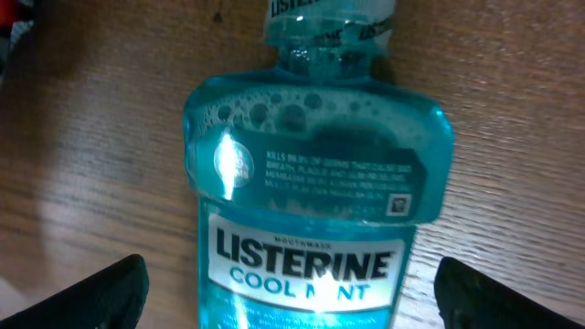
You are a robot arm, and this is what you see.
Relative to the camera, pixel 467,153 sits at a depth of 0.11 meters.
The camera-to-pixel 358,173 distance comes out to 0.07 meters.
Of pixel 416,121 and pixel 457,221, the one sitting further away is pixel 457,221.
